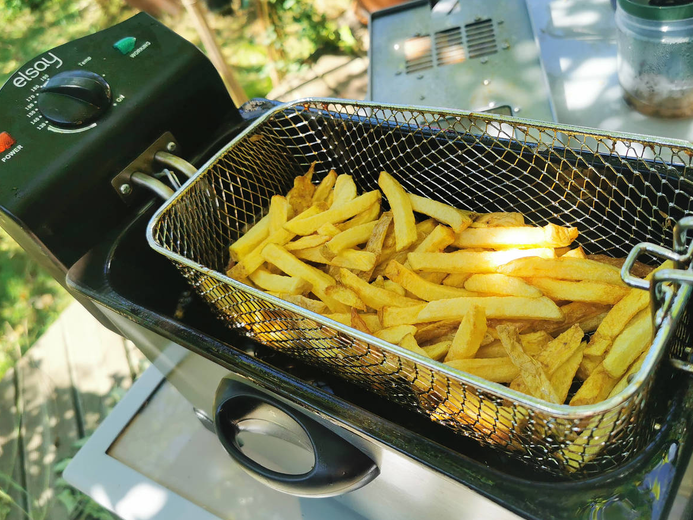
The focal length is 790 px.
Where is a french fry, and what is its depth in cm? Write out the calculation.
Position in the image: (472, 260)
Opposite edges: (407, 263), (553, 254)
Apparent size = √((553 - 407)² + (263 - 254)²) = 146 px
True size ≈ 6.5 cm
Depth = focal length · true size / apparent size = 790 · 6.5 / 146 = 35.2 cm
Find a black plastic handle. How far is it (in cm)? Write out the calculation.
Position in the image: (323, 446)
Opposite edges: (215, 403), (364, 485)
Apparent size = √((364 - 215)² + (485 - 403)²) = 170 px
True size ≈ 6.7 cm
Depth = focal length · true size / apparent size = 790 · 6.7 / 170 = 31.1 cm
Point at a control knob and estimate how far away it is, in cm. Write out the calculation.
Position in the image: (73, 98)
Opposite edges: (37, 103), (109, 92)
Apparent size = √((109 - 37)² + (103 - 92)²) = 73 px
True size ≈ 3.6 cm
Depth = focal length · true size / apparent size = 790 · 3.6 / 73 = 39.0 cm
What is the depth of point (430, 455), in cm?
28.5
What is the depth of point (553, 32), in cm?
56.2
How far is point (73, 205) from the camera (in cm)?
38.3
